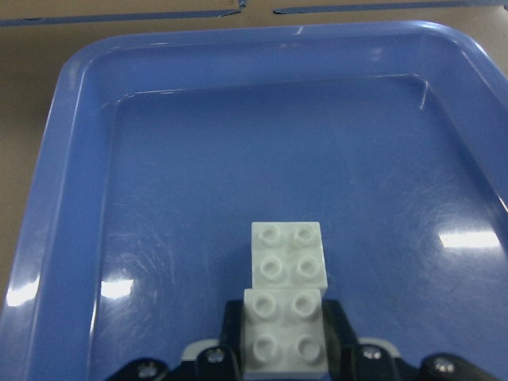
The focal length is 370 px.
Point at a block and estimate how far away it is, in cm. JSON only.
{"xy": [288, 258], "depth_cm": 16.1}
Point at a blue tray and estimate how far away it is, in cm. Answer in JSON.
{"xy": [366, 130], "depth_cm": 23.5}
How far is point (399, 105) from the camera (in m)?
0.249
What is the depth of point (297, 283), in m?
0.155
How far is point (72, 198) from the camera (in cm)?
17.8
